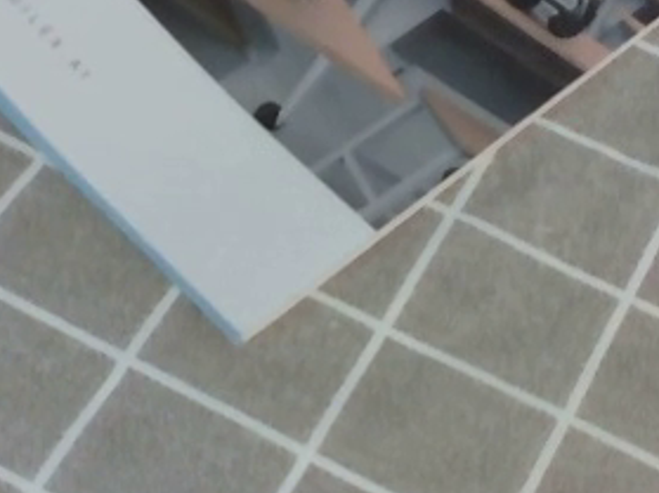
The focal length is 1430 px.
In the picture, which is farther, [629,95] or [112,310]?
[629,95]

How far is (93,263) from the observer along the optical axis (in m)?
0.349

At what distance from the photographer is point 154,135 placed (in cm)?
36.7

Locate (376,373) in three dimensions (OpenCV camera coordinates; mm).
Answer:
(11, 30, 340)

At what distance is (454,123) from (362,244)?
0.047m

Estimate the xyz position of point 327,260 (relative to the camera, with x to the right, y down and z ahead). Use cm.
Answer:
(-0.1, 0.3, 35.5)

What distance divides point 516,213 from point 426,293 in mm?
35

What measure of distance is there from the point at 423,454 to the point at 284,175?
0.270 ft

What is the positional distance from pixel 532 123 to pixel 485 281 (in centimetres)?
5.2

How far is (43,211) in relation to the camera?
0.355 metres

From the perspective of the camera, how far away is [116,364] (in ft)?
1.096

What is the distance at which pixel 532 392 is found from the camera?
0.342 metres

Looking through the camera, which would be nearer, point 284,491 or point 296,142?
point 284,491

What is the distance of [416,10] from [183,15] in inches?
2.51

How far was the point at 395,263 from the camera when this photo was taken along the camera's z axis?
358mm

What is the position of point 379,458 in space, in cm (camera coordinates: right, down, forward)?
(1.2, 4.9, 32.8)

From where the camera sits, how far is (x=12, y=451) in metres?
0.319

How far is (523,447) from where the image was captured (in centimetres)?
33.4

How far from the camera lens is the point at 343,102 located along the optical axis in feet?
1.250

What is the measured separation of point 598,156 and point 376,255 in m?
0.069
